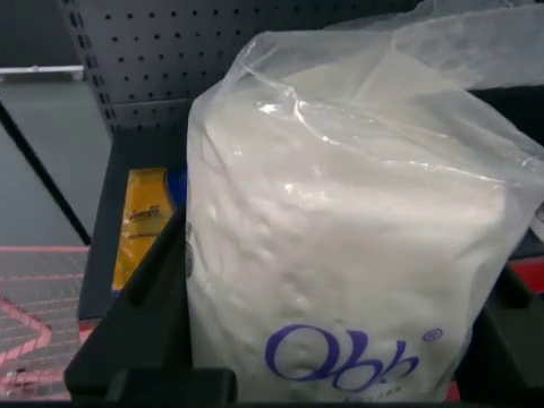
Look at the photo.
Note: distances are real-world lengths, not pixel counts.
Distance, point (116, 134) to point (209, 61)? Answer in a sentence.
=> The real-world distance between point (116, 134) and point (209, 61) is approximately 6.6 inches.
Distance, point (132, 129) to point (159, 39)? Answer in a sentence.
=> The real-world distance between point (132, 129) and point (159, 39) is approximately 5.4 inches.
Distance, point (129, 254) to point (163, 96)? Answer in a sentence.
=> The real-world distance between point (129, 254) and point (163, 96) is approximately 10.8 inches.
